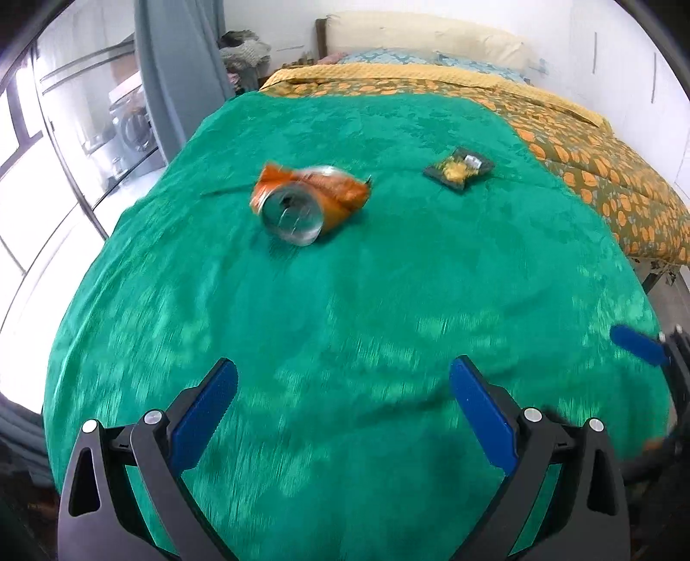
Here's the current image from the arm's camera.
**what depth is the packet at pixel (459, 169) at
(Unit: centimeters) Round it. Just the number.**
25

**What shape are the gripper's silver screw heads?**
The screw heads are round.

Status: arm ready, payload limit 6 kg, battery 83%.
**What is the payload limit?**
6 kg

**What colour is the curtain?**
Grey

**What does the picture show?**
A gripper with blue pads faces a crushed orange can and a small dark and yellow packet on a green cloth, with a bed behind.

